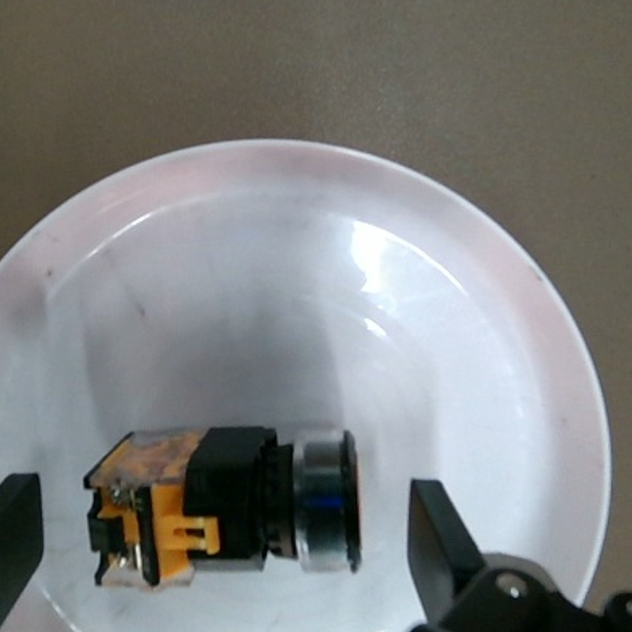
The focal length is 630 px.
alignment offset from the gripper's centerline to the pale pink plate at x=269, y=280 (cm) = 1.0 right, 5.4 up
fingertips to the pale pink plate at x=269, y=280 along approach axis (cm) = 2.1
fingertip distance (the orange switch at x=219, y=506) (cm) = 1.6
